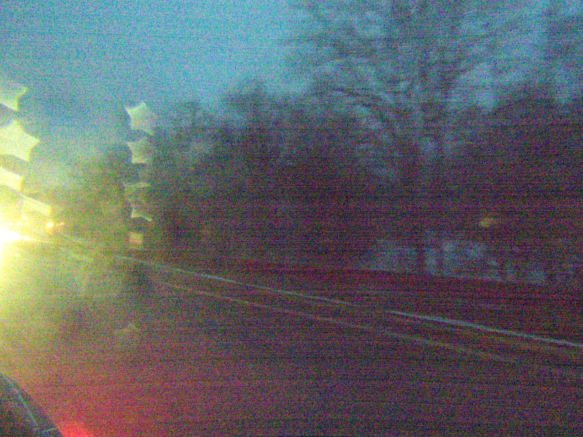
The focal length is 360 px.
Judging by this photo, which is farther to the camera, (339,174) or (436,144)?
(339,174)

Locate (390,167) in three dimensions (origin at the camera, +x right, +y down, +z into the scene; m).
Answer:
(10.99, -5.48, 39.67)

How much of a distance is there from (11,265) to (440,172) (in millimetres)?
28926

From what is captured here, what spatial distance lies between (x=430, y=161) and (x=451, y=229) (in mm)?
7186

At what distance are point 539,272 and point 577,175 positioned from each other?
22.7 feet

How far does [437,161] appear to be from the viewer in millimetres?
30360

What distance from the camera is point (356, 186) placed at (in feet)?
135

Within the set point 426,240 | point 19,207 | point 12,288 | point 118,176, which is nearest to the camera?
point 12,288

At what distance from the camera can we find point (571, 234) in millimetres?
19273

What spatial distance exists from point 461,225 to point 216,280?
19.6m

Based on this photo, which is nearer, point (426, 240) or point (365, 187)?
point (426, 240)

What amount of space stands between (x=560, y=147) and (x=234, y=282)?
84.8 feet

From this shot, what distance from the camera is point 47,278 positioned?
35.0ft

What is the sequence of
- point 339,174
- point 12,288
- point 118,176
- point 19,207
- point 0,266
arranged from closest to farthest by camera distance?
1. point 12,288
2. point 0,266
3. point 339,174
4. point 19,207
5. point 118,176

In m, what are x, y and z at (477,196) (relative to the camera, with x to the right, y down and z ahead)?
(13.63, -1.58, 25.91)

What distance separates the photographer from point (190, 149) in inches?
2007

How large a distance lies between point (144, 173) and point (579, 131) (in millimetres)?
66750

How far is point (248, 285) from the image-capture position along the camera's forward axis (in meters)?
32.5

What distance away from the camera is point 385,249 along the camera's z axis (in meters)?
29.2

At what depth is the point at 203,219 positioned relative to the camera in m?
56.2

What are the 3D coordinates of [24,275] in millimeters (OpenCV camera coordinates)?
(-8182, 1709, 11580)

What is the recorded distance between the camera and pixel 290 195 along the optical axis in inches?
1417

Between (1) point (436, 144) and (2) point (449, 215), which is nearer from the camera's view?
(2) point (449, 215)
